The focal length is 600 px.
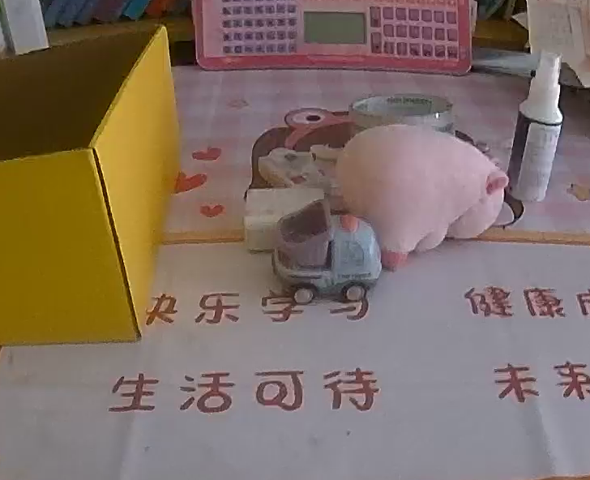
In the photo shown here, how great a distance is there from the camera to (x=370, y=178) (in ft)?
1.182

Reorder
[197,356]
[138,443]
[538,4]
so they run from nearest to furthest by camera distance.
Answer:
[138,443]
[197,356]
[538,4]

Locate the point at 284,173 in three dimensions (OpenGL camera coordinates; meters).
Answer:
(-0.007, 0.049, -0.443)

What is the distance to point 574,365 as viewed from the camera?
307 millimetres

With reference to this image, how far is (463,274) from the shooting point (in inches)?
14.56

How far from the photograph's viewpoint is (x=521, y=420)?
0.277 m

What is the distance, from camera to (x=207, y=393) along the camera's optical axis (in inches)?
11.46

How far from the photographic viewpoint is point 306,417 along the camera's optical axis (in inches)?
11.01

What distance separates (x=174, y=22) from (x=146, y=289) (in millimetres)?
507

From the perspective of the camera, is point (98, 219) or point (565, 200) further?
point (565, 200)

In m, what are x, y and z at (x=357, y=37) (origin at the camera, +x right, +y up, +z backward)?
(0.074, 0.236, -0.671)

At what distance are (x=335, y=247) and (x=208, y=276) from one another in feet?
0.277

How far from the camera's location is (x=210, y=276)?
36.8cm

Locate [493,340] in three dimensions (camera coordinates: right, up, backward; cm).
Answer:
(11.2, -5.3, -32.2)

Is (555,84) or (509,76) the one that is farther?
(509,76)

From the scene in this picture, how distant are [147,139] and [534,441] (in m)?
0.279

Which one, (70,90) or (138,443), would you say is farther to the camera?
(70,90)

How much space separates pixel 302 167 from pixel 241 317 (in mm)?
152

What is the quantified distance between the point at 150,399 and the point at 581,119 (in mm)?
535

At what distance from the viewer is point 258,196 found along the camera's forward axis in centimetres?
39.2

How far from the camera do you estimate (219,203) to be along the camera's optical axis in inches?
17.28

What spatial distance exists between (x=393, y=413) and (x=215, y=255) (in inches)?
6.34

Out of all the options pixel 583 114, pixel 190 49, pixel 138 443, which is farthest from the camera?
pixel 190 49
